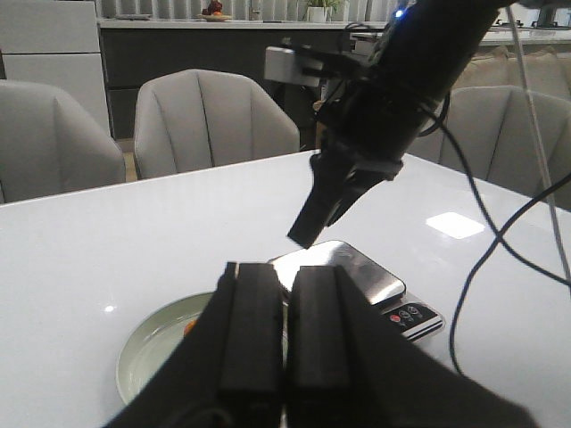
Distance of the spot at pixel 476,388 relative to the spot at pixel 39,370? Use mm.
About 487 millimeters
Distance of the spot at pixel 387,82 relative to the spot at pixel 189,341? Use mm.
About 257 millimeters
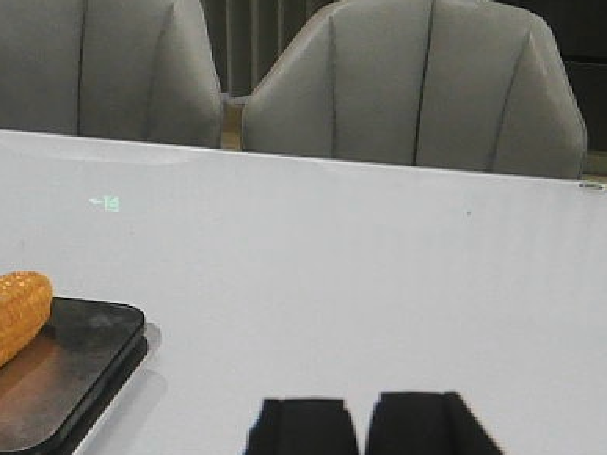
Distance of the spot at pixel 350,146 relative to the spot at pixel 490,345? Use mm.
About 680 millimeters
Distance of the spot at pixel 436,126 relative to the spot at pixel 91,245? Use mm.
About 637 millimeters
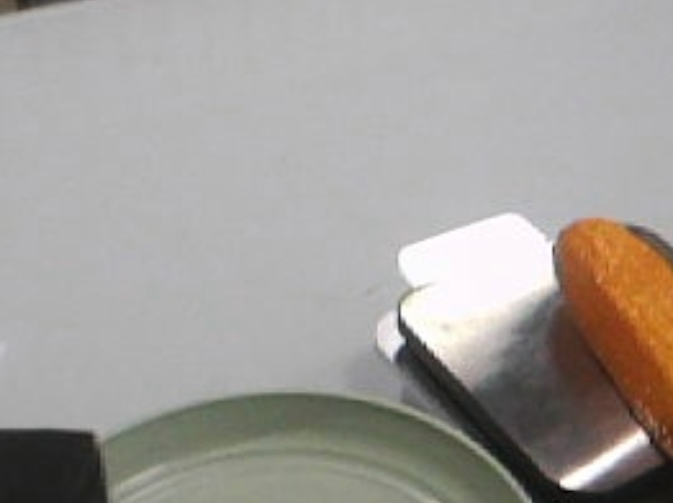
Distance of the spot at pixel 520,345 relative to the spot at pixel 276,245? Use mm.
About 177 millimeters
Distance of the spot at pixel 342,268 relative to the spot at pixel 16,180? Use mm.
About 195 millimeters
